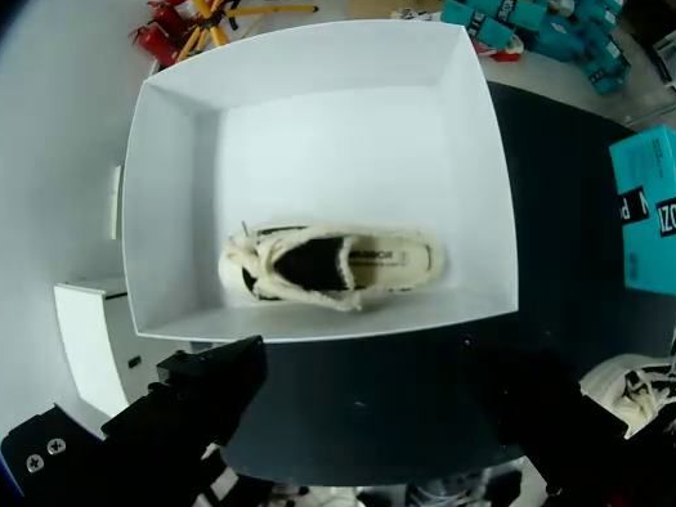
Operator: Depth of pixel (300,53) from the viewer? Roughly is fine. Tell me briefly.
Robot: Somewhere near 24 cm.
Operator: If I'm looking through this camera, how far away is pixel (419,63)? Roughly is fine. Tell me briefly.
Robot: Approximately 27 cm.
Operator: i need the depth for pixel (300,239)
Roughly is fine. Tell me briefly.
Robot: 26 cm from the camera.
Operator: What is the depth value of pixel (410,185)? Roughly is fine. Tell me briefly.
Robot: Pixel (410,185) sits about 33 cm away.
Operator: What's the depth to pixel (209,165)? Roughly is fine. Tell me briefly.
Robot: It's 35 cm away.
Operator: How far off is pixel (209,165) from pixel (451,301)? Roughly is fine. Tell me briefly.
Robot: Estimated: 37 cm.
